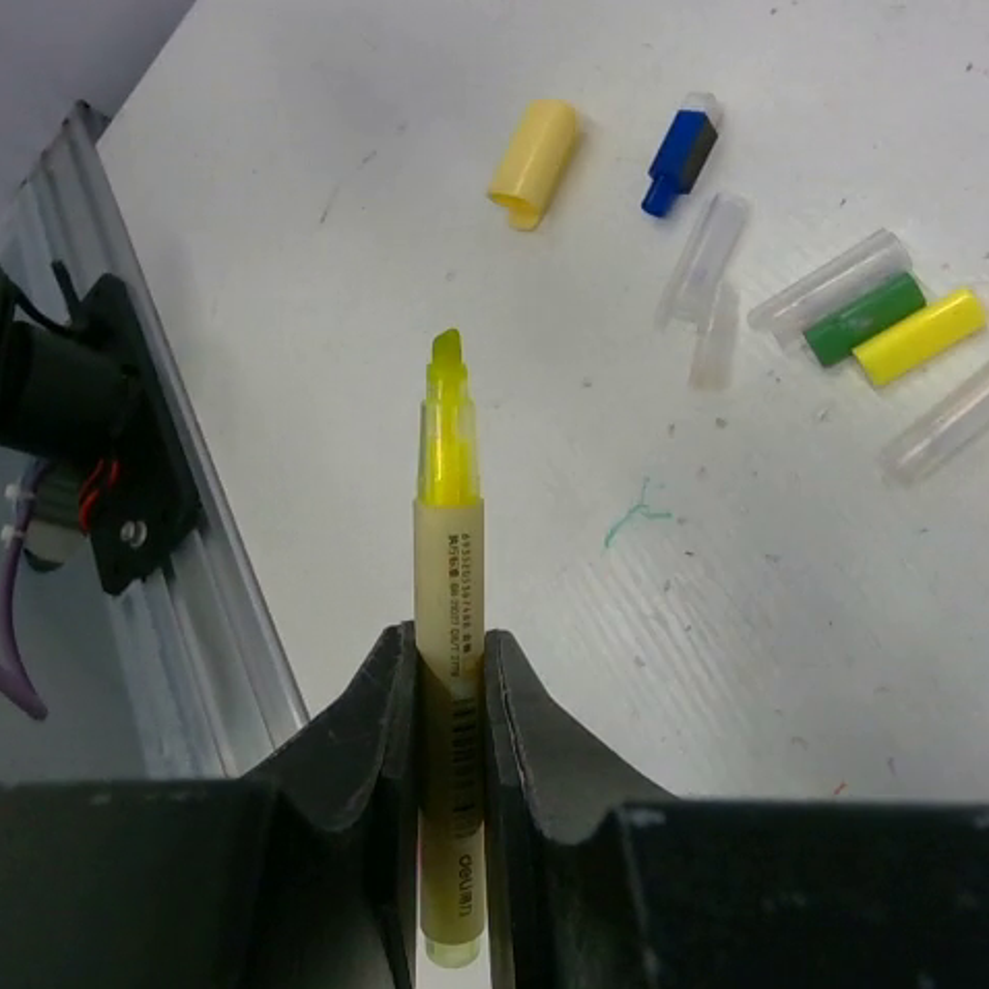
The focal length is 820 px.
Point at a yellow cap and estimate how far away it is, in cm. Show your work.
Position in the image: (541, 145)
Edges: (509, 216), (560, 103)
Size in the image = sqrt((560 - 509)**2 + (216 - 103)**2) = 124 px
Actual size ~ 4.3 cm
Depth = focal length * actual size / size in the image = 820 * 4.3 / 124 = 28.4 cm
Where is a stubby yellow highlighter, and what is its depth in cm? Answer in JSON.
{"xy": [450, 507], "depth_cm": 12.0}
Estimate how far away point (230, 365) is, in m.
0.404
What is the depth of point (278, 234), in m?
0.406
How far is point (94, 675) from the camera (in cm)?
40.2
